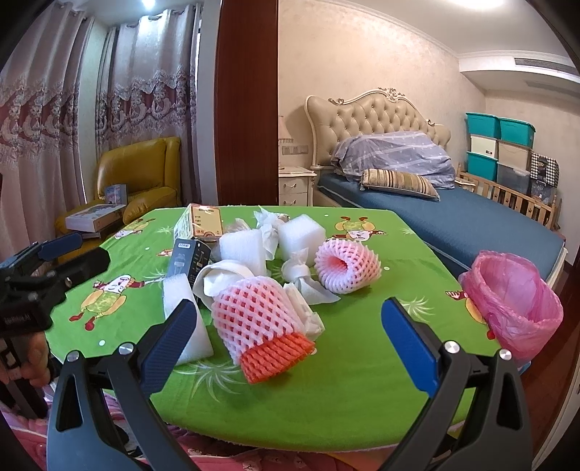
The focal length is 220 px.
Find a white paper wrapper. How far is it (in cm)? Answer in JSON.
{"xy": [294, 270], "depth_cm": 29.9}
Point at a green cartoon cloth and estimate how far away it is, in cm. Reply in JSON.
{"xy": [351, 396], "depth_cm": 16.4}
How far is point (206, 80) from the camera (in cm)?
131.7
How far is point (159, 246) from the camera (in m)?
0.436
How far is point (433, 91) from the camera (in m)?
2.066
